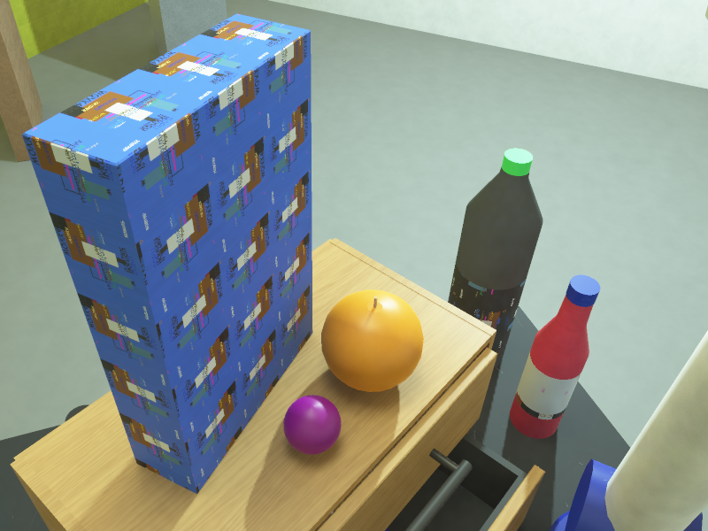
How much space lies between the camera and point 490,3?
3.569m

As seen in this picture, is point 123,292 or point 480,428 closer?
point 123,292

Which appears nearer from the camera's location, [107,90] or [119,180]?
[119,180]

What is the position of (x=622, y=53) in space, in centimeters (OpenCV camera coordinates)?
(146.9, -115.9, 344.6)

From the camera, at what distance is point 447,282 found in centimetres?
214.8

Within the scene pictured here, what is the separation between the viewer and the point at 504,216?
68.7 cm

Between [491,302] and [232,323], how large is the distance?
421 mm

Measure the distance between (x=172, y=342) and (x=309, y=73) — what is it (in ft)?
0.618

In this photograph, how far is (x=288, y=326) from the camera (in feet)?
1.669

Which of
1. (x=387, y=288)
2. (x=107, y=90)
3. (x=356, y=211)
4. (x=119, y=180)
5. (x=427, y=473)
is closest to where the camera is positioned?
(x=119, y=180)

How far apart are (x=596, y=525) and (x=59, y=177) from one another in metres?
0.510

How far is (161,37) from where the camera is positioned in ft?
9.958

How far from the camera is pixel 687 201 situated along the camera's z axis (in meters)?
2.572

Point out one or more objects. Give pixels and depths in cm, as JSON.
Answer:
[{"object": "ball", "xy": [311, 424], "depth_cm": 45.2}]

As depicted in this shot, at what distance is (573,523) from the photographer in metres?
0.581

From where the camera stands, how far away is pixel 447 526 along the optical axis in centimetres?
67.3

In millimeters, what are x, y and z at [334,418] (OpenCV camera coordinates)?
(-15, 112, 461)

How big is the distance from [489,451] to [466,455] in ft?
0.103
